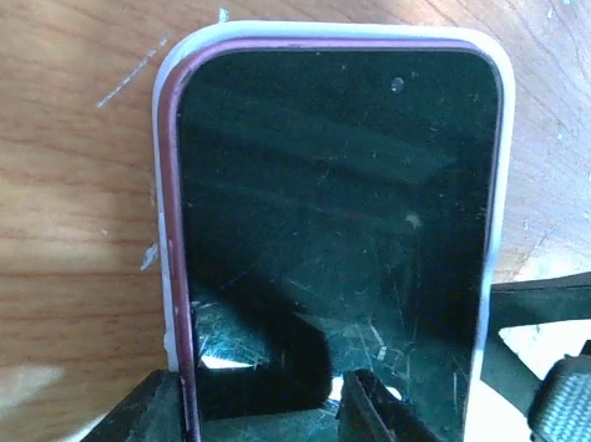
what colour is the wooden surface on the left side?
it's brown.

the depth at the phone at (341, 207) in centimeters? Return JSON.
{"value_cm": 9.4}

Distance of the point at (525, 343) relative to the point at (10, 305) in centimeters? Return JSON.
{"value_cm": 24.8}

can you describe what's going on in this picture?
a flat device that looks like a phone is lying on a wood-grain surface, with light reflecting off its scuffed screen. dark gripper fingers reach in from the bottom edge, and there's a black strap-like piece and a textured dark object at the right.

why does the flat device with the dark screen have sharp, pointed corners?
it doesn't, its corners are rounded

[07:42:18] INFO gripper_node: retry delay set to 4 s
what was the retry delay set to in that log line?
4 s

